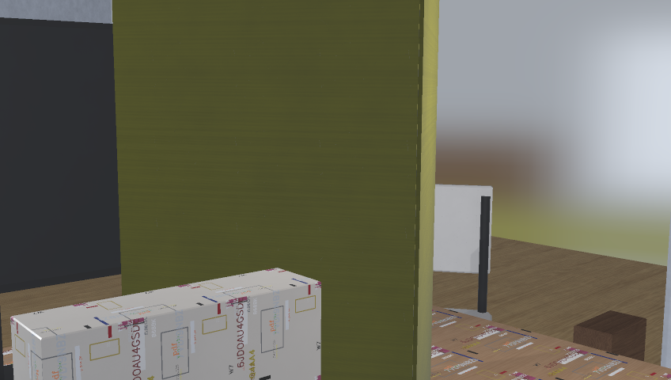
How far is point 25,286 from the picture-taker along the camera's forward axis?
1061mm

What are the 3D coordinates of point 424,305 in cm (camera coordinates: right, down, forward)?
(8.9, 11.5, 75.8)

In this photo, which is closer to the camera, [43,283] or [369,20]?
[369,20]

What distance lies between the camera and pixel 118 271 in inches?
45.13

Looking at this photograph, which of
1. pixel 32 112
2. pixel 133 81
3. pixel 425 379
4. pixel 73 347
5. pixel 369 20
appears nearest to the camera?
pixel 73 347

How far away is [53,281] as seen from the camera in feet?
3.56

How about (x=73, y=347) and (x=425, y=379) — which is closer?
(x=73, y=347)

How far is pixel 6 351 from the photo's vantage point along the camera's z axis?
122.8 cm

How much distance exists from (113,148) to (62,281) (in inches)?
8.08

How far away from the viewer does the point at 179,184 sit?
662mm

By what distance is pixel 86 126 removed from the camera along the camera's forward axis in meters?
1.09

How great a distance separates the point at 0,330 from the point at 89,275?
0.14m

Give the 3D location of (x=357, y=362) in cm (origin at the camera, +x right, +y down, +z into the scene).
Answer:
(1.9, 14.8, 65.6)

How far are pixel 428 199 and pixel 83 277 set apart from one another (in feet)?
1.91

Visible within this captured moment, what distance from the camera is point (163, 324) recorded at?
48.0cm

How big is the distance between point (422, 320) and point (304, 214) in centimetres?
17.6

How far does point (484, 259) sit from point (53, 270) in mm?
1500

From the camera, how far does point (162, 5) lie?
64.3 cm

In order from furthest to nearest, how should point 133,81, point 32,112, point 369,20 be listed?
1. point 32,112
2. point 133,81
3. point 369,20

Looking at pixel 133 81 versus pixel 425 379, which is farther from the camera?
pixel 425 379

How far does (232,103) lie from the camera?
0.64 m

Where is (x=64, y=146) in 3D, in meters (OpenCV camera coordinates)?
(-0.382, -0.062, 1.074)

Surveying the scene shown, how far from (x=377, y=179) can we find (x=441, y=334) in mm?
755
